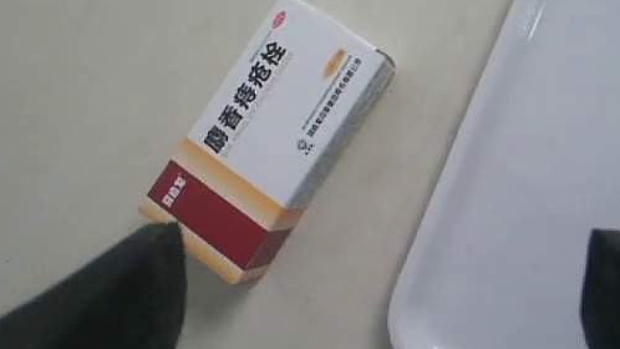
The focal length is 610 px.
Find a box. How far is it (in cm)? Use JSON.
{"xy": [269, 136], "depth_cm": 27.6}
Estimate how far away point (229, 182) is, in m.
0.28
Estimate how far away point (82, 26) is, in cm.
34.1
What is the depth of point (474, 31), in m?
0.30
